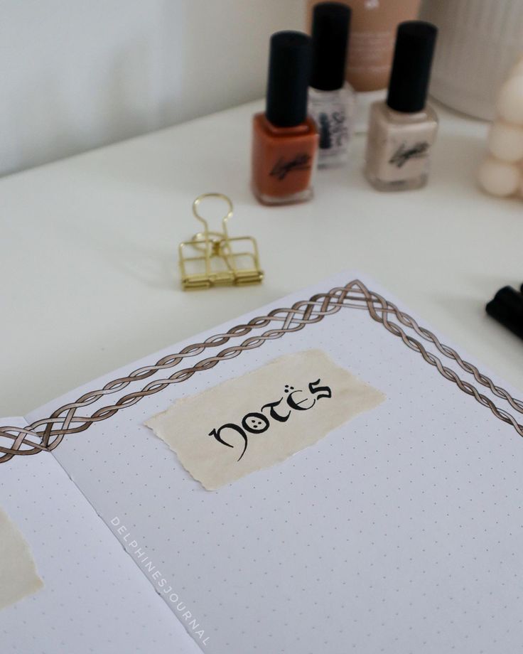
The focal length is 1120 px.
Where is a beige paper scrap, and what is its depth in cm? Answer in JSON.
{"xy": [262, 416], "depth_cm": 39.4}
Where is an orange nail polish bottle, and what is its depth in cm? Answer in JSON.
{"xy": [285, 125], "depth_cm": 47.9}
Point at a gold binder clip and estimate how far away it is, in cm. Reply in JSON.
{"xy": [218, 254], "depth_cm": 46.7}
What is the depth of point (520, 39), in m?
0.526
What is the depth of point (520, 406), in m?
0.403
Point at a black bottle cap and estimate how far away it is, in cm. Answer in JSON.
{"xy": [288, 78], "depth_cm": 46.2}
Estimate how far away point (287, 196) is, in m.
0.499
